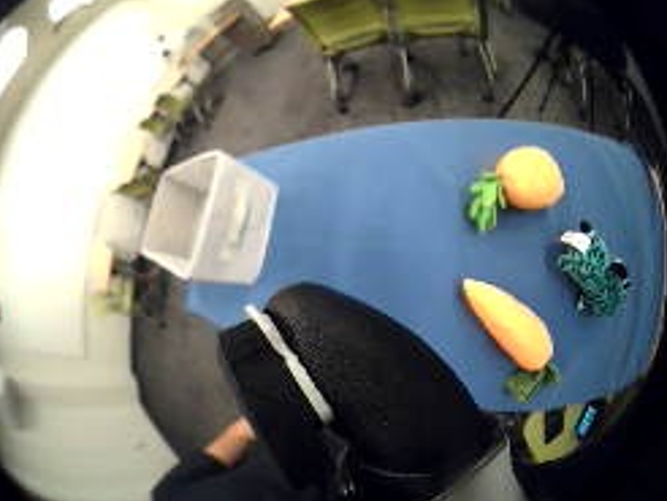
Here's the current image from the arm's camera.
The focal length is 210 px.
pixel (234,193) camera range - 32.5 cm
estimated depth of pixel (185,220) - 51.3 cm
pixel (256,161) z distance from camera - 49.0 cm
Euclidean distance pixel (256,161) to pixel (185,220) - 28.3 cm
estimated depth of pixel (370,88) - 123.1 cm
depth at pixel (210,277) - 30.6 cm
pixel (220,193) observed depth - 29.9 cm
